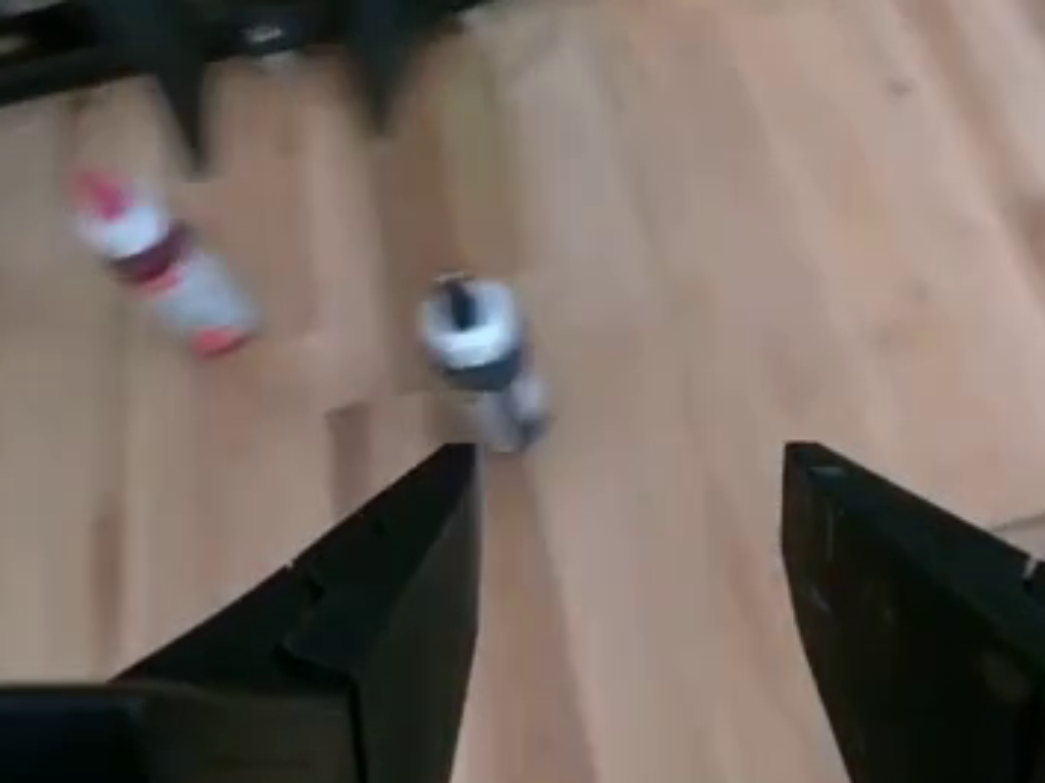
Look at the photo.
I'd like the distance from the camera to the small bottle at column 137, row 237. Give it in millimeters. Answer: 356
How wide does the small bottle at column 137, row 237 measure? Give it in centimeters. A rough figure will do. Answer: 3
